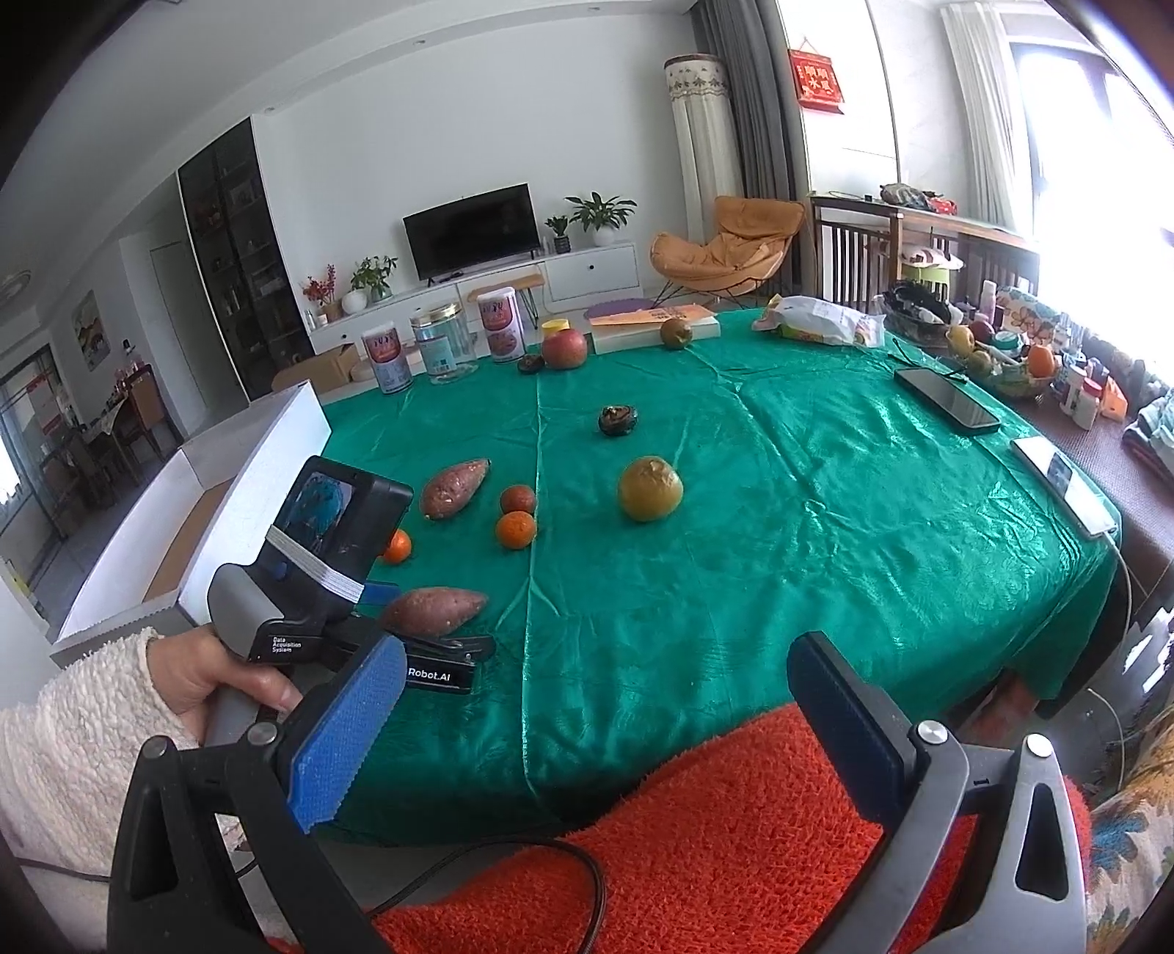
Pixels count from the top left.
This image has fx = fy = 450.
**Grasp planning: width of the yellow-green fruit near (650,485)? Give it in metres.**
0.049 m

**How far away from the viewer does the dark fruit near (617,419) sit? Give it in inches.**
18.4 in

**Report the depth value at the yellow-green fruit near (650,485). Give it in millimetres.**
342 mm

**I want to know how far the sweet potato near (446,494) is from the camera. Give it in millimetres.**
395 mm

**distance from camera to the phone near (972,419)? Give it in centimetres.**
38.4 cm

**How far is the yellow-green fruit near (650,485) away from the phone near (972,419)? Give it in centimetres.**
41.1 cm

